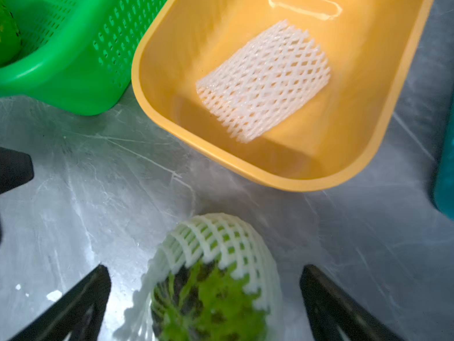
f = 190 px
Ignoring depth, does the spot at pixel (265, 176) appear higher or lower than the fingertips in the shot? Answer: Higher.
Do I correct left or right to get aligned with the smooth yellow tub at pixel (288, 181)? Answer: Right.
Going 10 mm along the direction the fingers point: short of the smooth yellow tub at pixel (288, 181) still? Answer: Yep.
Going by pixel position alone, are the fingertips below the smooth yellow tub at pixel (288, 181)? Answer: Yep.
